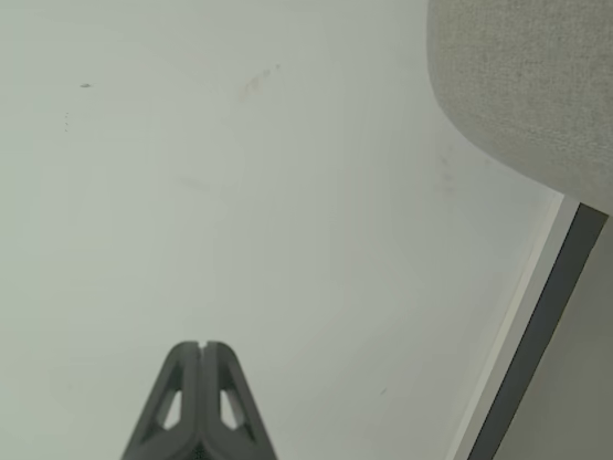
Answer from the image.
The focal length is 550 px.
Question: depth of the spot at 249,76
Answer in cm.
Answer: The depth is 56.0 cm.

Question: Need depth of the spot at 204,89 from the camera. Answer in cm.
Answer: Roughly 55.4 cm.

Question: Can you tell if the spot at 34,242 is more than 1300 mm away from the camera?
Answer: no

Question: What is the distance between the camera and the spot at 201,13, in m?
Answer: It's roughly 0.534 m from the lens.

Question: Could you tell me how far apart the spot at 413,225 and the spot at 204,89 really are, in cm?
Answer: Roughly 27.3 cm.

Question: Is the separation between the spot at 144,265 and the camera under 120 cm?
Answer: yes

